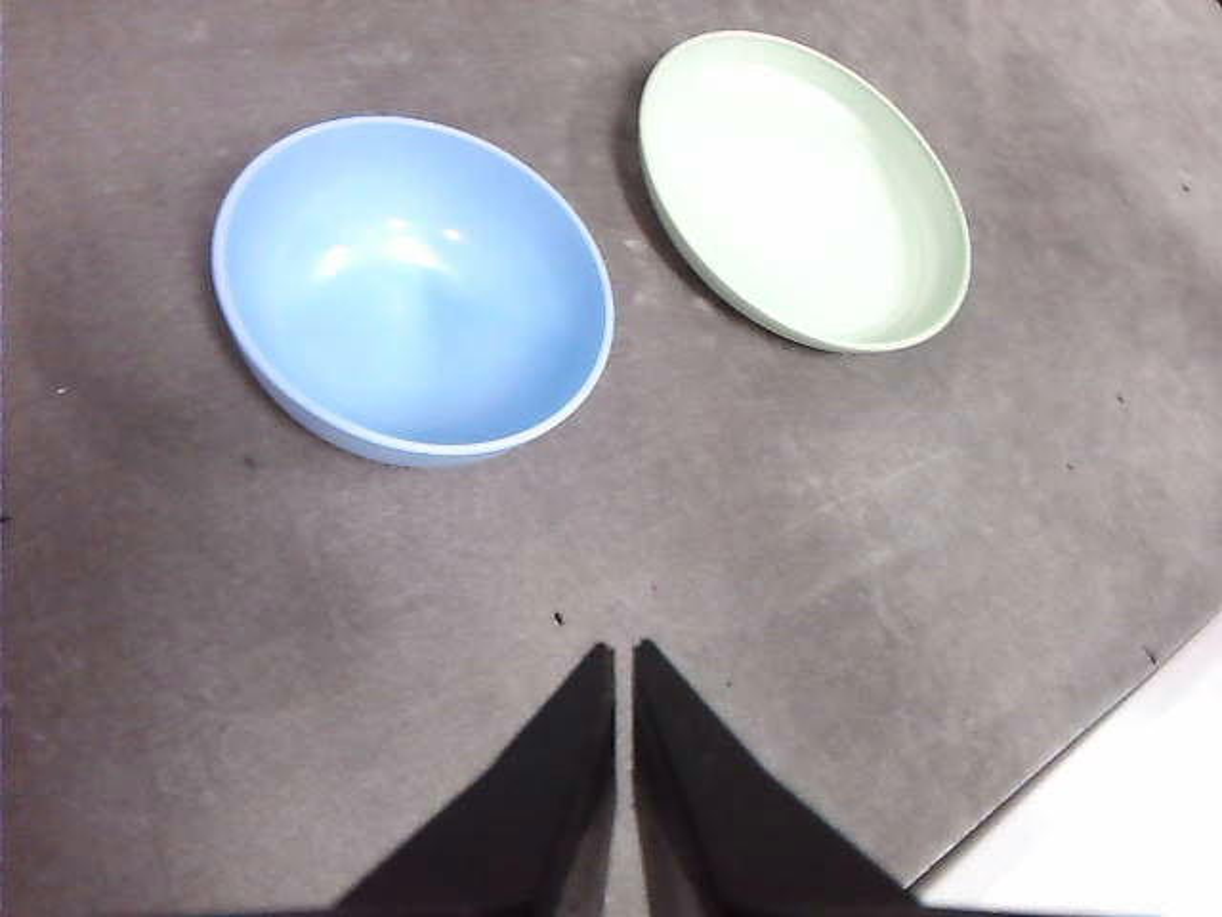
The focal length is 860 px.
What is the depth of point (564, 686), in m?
0.106
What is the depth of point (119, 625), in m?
0.270
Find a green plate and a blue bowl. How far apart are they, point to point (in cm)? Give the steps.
Green plate: at (799, 191), depth ≈ 48.1 cm
Blue bowl: at (413, 291), depth ≈ 34.8 cm
Offset in the image plane ≈ 19.8 cm
Depth offset = 48.1 - 34.8 = 13.3 cm
Distance = sqrt(offset in the image plane^2 + depth offset^2) = sqrt(19.8^2 + 13.3^2) = 23.9 cm
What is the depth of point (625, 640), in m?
0.336
